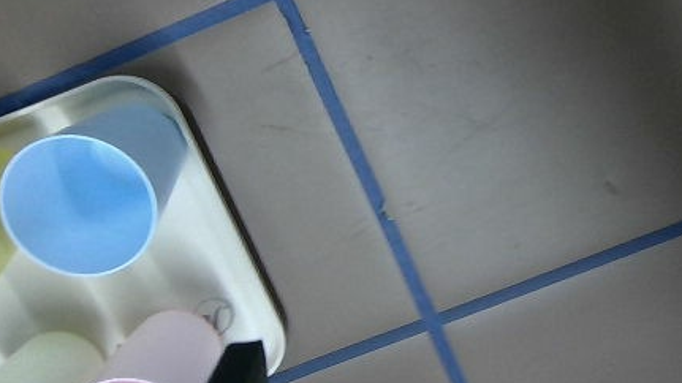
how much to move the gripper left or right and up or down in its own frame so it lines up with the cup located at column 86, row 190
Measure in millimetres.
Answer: Left 204 millimetres; down 26 millimetres
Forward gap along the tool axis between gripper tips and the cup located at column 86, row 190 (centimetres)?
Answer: 24.1 centimetres
